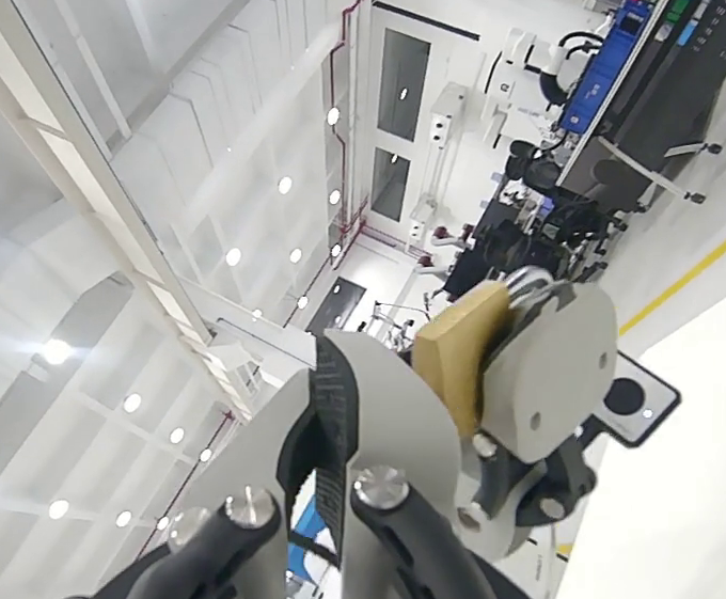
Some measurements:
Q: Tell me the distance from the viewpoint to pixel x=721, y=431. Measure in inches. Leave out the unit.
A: 17.3
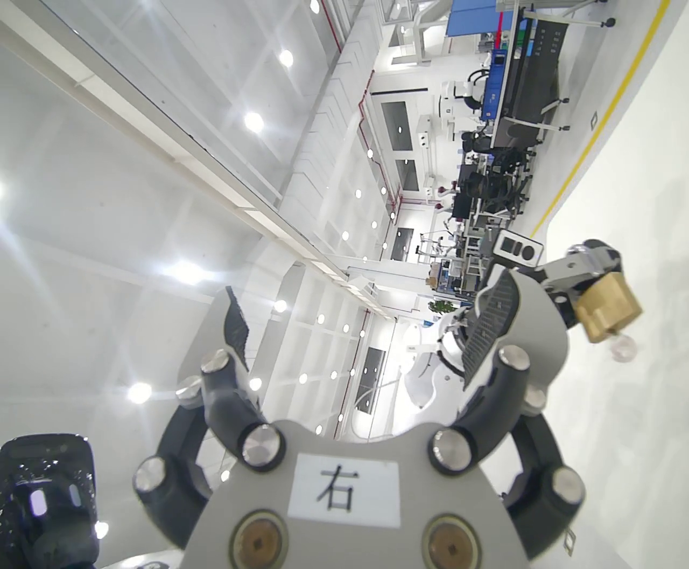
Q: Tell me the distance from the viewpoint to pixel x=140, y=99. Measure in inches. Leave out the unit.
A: 76.7
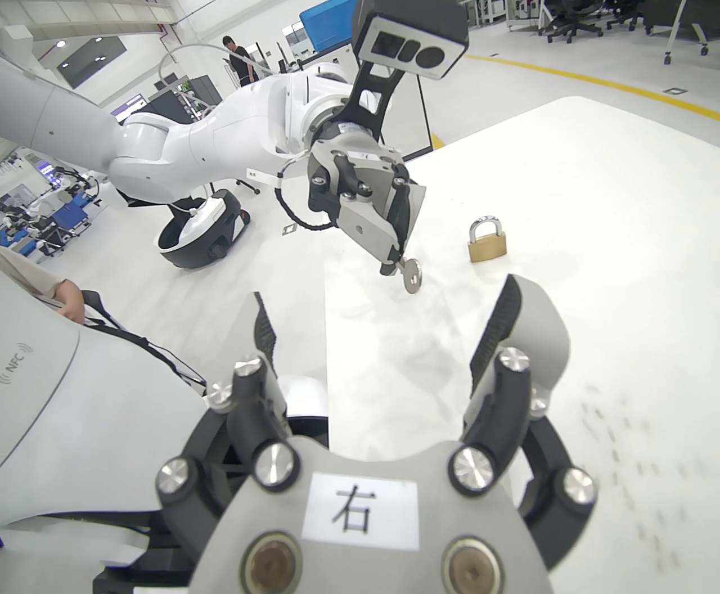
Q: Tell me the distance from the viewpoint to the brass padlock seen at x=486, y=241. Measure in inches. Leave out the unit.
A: 12.8
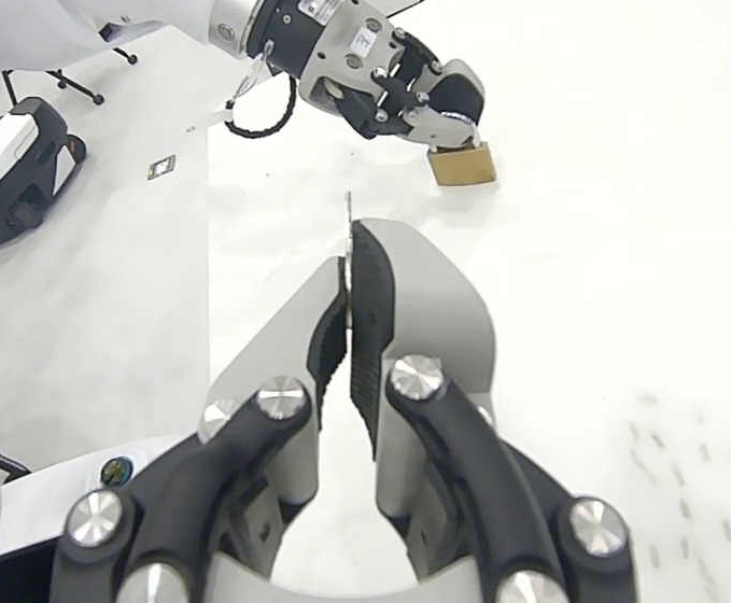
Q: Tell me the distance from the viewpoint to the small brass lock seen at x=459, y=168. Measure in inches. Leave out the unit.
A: 14.8
